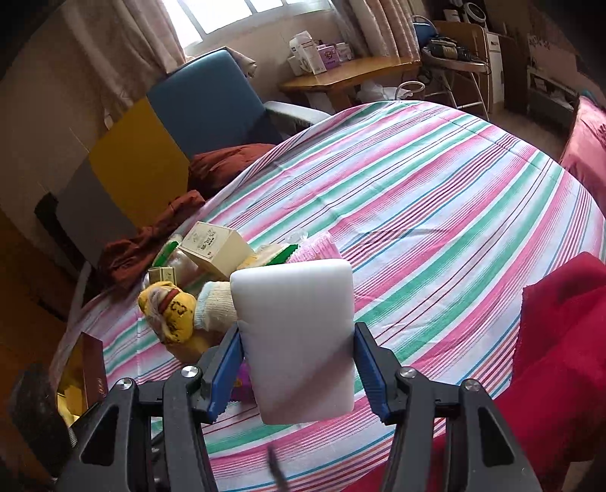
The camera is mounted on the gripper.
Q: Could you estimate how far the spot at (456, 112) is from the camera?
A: 33.4 centimeters
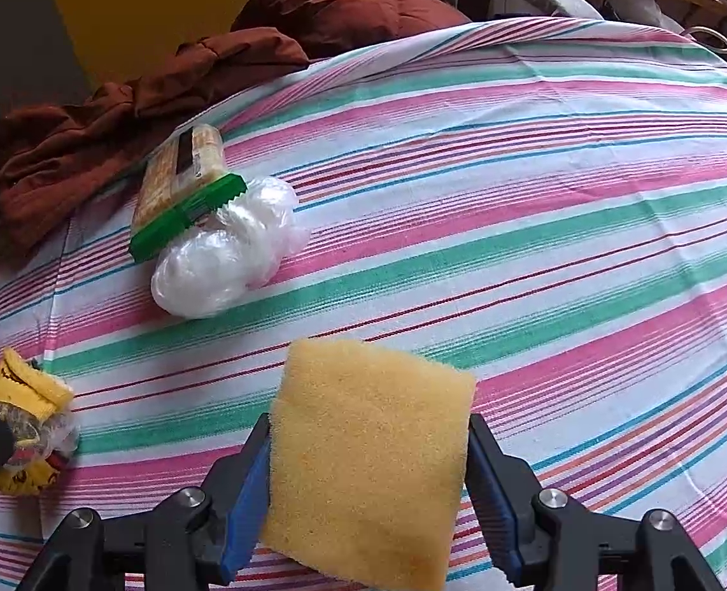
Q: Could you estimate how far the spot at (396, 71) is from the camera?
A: 24.6 centimeters
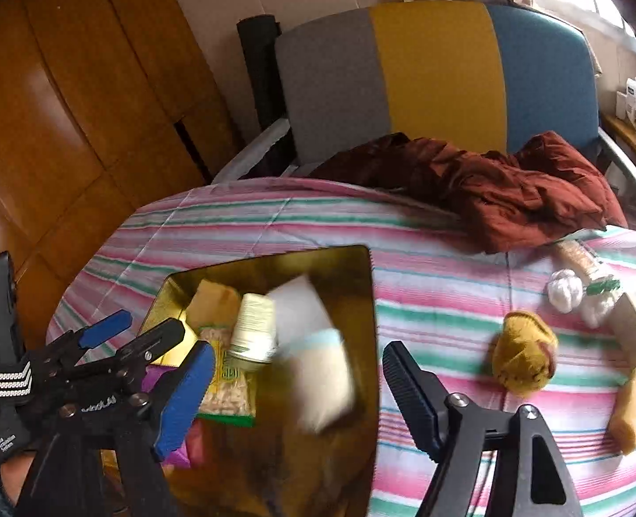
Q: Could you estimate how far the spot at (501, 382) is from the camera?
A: 17.4 centimeters
